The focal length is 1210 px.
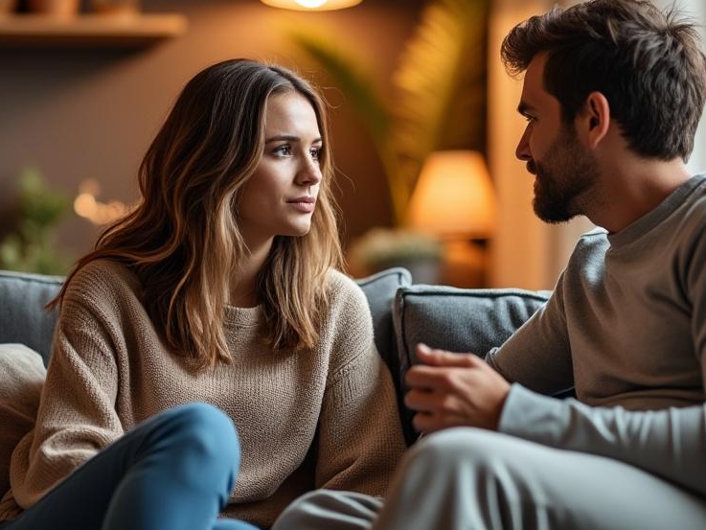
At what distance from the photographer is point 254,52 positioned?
16.0 feet

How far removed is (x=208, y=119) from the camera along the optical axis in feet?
6.75

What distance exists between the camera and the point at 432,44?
16.0 feet

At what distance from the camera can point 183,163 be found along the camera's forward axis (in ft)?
6.82

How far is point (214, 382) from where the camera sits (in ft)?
6.53

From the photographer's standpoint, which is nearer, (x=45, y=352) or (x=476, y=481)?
(x=476, y=481)

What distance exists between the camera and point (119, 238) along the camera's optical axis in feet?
6.80

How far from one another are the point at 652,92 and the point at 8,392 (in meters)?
1.14

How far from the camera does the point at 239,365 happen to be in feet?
6.65

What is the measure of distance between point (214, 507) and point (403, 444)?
0.52 meters

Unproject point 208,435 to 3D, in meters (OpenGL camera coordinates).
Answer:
(-0.19, -0.22, -1.57)

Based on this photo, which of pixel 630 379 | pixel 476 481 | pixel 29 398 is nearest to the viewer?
pixel 476 481

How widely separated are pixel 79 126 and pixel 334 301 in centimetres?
294

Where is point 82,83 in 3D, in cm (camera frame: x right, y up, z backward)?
(-106, 71, -481)

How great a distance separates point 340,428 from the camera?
79.5 inches

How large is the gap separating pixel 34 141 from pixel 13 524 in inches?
126

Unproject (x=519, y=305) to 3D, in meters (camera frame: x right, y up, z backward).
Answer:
(0.30, -0.07, -2.19)

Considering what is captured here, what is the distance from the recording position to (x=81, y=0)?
477cm

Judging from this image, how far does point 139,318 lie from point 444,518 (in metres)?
0.78

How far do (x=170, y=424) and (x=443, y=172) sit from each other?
10.3ft

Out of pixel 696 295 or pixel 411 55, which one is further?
pixel 411 55

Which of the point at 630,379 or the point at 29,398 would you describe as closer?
the point at 630,379

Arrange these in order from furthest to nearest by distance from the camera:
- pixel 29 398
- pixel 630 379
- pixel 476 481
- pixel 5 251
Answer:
pixel 5 251 > pixel 29 398 > pixel 630 379 > pixel 476 481
